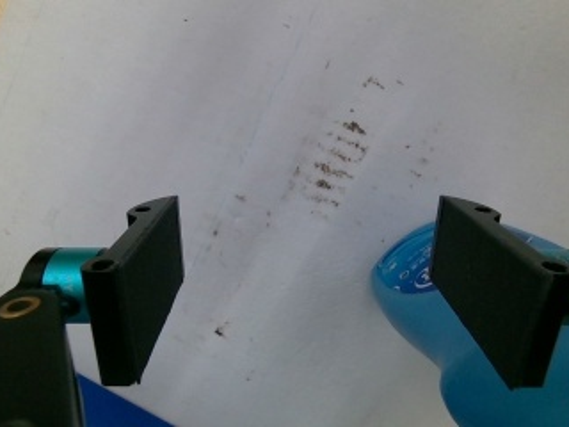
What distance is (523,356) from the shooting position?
0.242 ft

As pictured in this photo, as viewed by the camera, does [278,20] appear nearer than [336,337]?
Yes

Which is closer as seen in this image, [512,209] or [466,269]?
[466,269]

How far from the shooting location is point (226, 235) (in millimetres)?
283

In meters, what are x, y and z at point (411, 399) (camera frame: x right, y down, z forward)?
(0.095, 0.140, 0.291)

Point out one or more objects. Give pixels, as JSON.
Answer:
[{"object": "blue bottle", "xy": [431, 354]}]

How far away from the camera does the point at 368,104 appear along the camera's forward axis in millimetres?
272

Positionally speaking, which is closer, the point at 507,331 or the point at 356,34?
the point at 507,331

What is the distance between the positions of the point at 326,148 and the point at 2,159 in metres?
0.244

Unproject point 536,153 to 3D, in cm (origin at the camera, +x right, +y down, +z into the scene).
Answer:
(17.5, -4.2, 27.2)

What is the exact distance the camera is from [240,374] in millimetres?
293

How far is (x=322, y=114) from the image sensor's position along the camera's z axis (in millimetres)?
273

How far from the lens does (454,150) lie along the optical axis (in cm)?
27.3

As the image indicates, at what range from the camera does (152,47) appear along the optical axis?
0.892ft

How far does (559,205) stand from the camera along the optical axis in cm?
27.5

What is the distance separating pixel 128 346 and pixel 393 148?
238 millimetres

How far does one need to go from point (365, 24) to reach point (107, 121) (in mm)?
197

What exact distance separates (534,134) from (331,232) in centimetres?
15.6
